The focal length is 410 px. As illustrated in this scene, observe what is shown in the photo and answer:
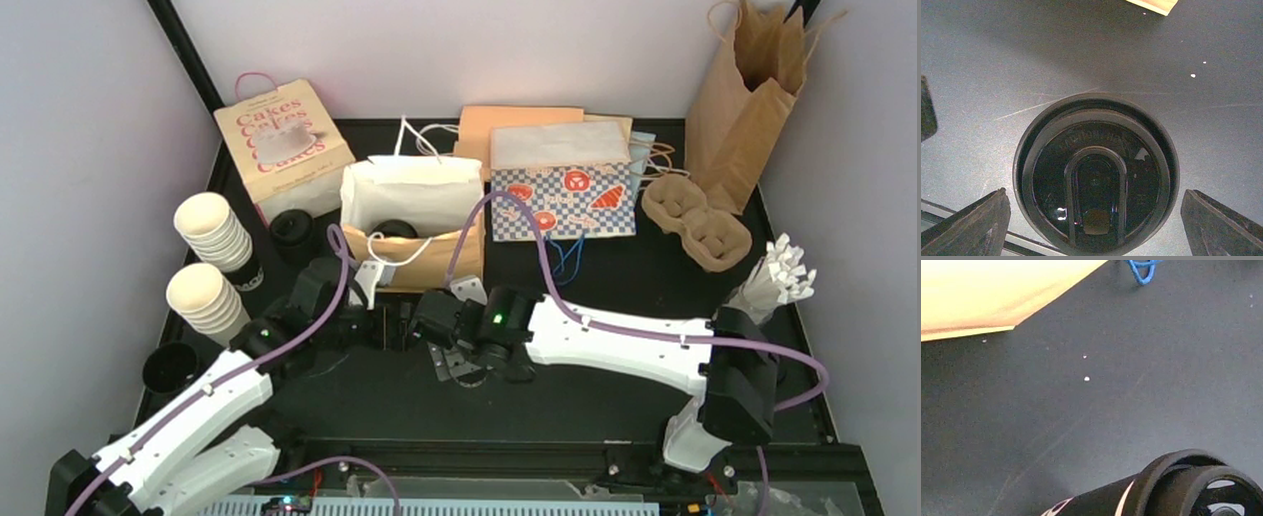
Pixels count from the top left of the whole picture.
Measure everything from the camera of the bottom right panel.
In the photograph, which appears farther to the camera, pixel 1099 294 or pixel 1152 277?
pixel 1152 277

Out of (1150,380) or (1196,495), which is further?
(1150,380)

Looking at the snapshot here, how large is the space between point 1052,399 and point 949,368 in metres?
0.071

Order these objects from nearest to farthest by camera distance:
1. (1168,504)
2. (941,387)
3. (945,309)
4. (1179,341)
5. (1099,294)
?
(1168,504) < (945,309) < (941,387) < (1099,294) < (1179,341)

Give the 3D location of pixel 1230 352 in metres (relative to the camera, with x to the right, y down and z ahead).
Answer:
(0.141, -0.035, 0.431)

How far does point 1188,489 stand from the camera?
153mm

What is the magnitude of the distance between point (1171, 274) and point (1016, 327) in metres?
0.193

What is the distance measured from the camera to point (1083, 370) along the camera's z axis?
11.96 inches

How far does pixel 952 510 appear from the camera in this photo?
0.705 ft

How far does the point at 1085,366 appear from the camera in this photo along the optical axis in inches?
12.08

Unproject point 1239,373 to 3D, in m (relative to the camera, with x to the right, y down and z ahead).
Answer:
(0.151, -0.014, 0.431)

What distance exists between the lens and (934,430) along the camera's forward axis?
0.735ft

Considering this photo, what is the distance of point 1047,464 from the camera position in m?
0.260

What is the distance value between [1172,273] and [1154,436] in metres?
0.173

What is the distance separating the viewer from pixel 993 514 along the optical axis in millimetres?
228

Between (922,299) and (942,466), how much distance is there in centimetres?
10.6

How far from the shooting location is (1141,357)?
1.137ft

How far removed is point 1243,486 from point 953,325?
158 mm

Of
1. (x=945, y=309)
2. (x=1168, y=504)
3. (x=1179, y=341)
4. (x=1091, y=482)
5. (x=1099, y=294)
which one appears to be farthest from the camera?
(x=1179, y=341)

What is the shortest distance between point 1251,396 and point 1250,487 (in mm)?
276

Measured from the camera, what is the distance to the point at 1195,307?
418 mm

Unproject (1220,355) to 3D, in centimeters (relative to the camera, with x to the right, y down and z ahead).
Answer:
(12.8, -3.1, 41.9)

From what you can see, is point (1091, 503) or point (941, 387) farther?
point (941, 387)
